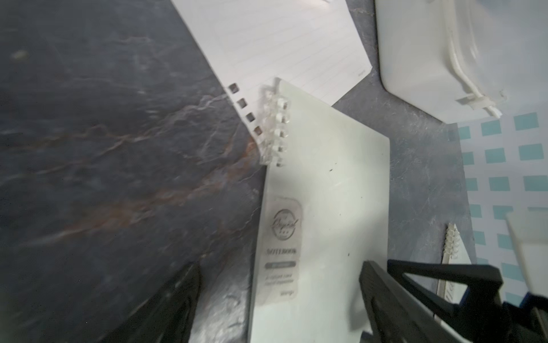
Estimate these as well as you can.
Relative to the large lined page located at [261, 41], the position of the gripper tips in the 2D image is lower.
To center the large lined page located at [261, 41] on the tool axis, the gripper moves 11 mm to the left and 101 mm up.
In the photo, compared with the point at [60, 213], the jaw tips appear lower.
